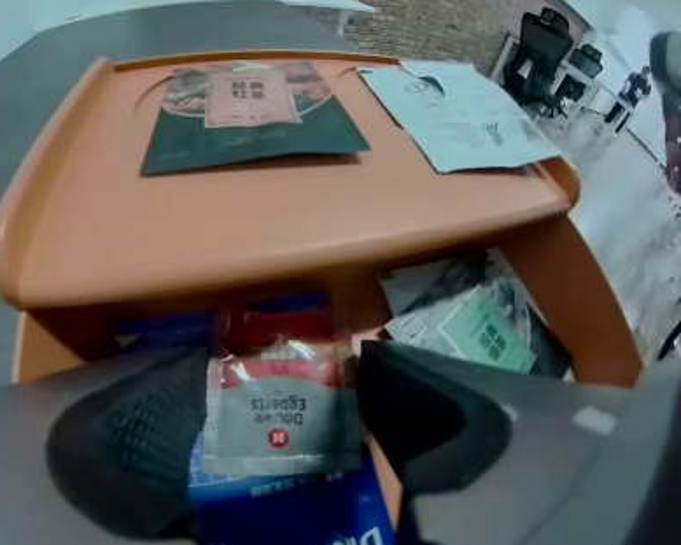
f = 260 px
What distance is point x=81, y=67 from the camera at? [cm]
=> Its depth is about 18.3 cm.
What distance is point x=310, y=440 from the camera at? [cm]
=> Its depth is about 9.3 cm.
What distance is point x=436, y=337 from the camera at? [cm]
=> Its depth is about 13.1 cm.
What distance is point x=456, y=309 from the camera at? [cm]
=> Its depth is about 14.0 cm.
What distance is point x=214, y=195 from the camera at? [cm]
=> Its depth is about 7.0 cm.
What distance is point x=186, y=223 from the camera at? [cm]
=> Its depth is about 6.3 cm.
